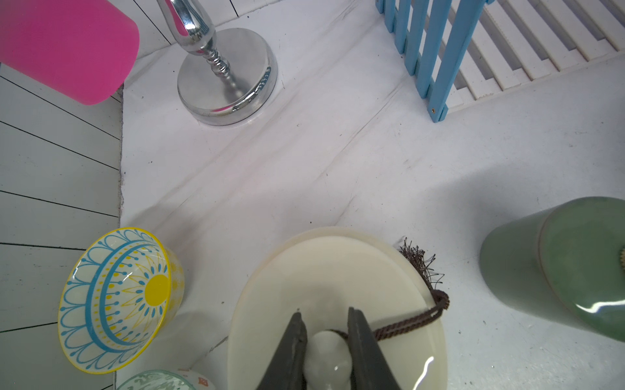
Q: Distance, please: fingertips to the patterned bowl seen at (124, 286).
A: 11.0 in
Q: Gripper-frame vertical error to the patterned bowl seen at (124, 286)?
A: down by 4.4 in
